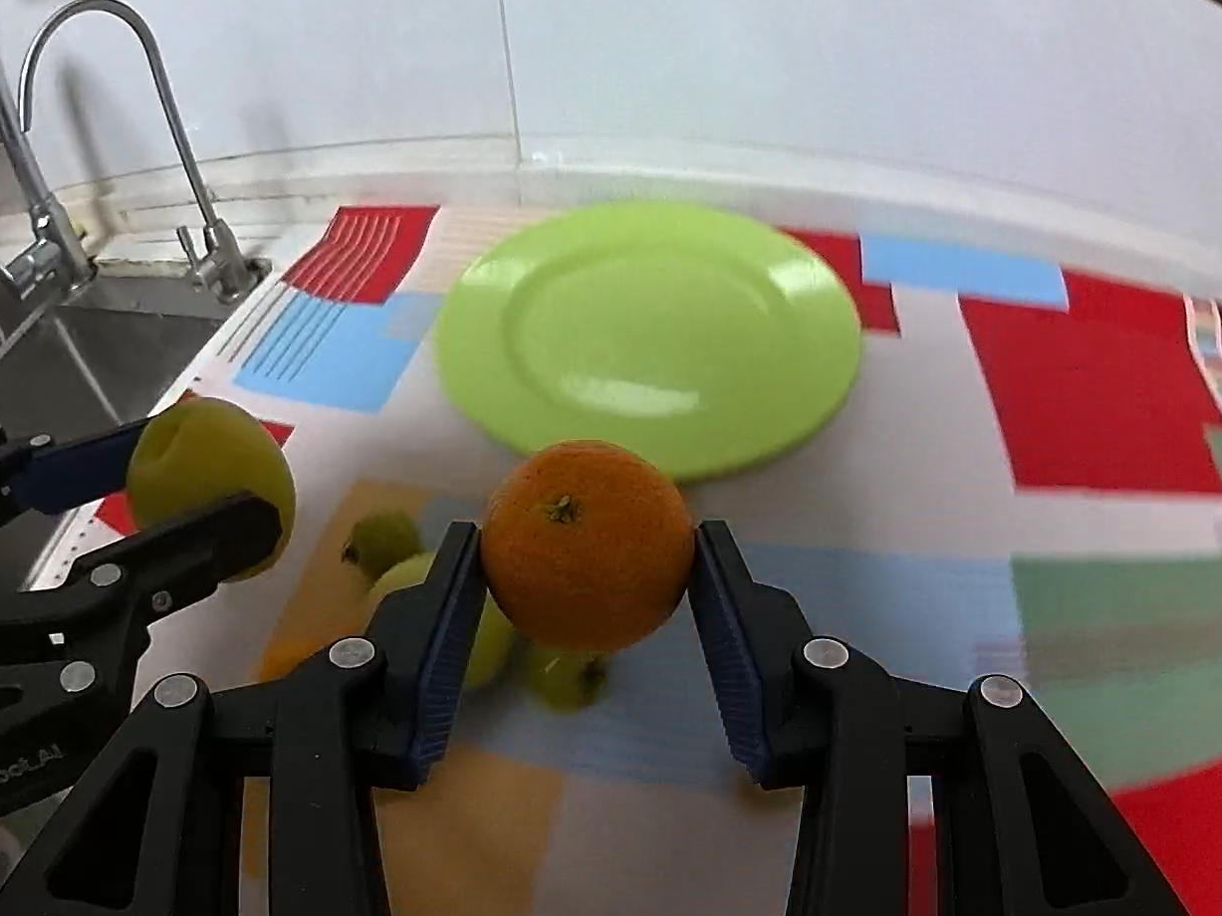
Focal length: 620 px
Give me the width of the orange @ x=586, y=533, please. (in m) Maybe 0.038 meters.
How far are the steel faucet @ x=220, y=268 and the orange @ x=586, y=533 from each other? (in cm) About 42.2 centimeters apart.
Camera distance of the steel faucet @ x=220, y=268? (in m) I'd say 0.401 meters.
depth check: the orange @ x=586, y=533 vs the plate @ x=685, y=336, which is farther The plate lies farther out.
